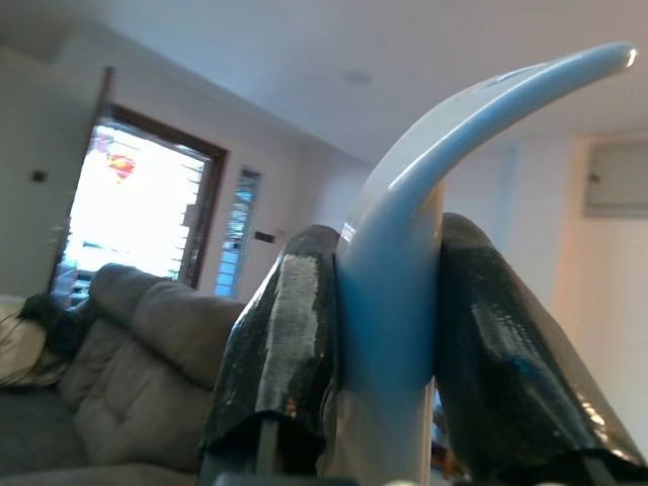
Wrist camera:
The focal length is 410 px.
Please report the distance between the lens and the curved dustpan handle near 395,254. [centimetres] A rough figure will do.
7
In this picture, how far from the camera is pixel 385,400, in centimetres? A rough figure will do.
8
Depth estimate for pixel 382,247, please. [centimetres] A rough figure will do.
7
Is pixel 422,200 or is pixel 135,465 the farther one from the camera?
pixel 135,465
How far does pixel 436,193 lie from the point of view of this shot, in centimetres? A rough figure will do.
7
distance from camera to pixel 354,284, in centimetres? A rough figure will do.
7
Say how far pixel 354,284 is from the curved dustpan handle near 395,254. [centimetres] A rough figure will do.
1
